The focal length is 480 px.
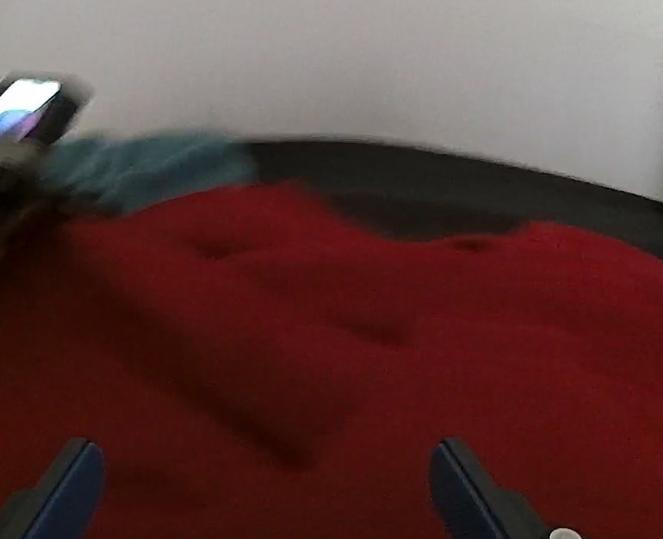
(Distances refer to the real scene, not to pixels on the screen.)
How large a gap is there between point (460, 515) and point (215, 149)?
0.387 meters

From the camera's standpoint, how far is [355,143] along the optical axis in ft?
1.762

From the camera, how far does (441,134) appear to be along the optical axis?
0.545 m

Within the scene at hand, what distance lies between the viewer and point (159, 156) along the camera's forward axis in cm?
41.4

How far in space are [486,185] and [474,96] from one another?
138mm

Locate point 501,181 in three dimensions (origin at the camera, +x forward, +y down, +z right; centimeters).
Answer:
(45.3, -9.0, 17.1)

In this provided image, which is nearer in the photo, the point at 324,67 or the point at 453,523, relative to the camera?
the point at 453,523

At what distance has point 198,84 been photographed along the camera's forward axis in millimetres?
593

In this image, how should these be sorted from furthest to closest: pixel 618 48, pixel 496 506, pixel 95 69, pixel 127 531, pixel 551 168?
pixel 95 69, pixel 551 168, pixel 618 48, pixel 127 531, pixel 496 506

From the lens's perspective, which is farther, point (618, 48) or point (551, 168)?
point (551, 168)

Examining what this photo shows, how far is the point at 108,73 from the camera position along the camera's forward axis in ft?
2.005

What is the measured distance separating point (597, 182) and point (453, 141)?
0.185 m

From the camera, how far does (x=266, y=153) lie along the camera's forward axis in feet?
1.731

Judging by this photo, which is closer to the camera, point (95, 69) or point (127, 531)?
point (127, 531)

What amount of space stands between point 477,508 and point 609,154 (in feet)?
1.762

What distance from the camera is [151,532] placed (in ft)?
0.473

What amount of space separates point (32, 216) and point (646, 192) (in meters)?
0.634

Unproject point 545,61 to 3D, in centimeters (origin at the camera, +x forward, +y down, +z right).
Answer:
(46.2, -23.5, 24.6)

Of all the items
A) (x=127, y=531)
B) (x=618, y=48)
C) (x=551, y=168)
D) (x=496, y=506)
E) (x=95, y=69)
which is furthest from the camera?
(x=95, y=69)

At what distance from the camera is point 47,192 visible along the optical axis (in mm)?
290

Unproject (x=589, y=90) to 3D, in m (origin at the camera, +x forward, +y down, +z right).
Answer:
(0.460, -0.207, 0.298)

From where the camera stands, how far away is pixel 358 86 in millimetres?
544

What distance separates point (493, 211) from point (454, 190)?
0.050 meters
